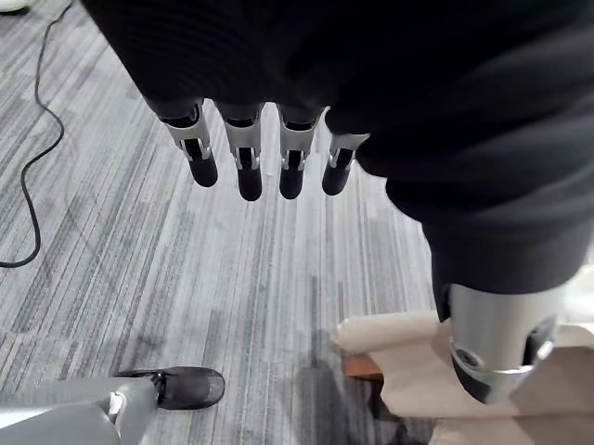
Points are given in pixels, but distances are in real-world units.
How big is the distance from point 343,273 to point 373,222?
198mm

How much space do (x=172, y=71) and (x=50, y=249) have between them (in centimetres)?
64.3

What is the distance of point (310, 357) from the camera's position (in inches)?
23.11

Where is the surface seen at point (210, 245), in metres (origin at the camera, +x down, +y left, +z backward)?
(0.030, 0.209, -0.626)

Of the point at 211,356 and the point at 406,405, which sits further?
the point at 211,356

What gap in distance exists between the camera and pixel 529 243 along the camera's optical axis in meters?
0.053

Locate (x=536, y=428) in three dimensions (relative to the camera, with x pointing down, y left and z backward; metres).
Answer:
(0.195, -0.230, -0.274)

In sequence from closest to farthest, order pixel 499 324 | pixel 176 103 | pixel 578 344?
pixel 499 324 < pixel 176 103 < pixel 578 344

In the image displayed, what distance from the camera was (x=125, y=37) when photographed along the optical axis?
0.198 feet

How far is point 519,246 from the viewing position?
0.054 m

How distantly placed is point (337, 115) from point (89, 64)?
0.990 meters

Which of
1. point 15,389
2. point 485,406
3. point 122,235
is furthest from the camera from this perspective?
point 122,235

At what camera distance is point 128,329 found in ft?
1.676

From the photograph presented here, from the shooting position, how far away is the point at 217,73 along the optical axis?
0.220 feet

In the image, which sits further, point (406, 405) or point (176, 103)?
point (406, 405)

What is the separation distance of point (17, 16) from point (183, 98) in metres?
1.145

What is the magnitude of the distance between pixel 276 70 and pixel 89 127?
32.01 inches

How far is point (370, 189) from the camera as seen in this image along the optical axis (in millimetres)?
868

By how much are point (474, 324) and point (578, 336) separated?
294mm

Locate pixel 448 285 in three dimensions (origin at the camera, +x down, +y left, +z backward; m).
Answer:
(0.013, -0.036, -0.069)

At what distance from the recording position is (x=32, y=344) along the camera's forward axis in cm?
45.8

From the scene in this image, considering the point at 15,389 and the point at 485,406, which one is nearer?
the point at 485,406

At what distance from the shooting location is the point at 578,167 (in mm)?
47
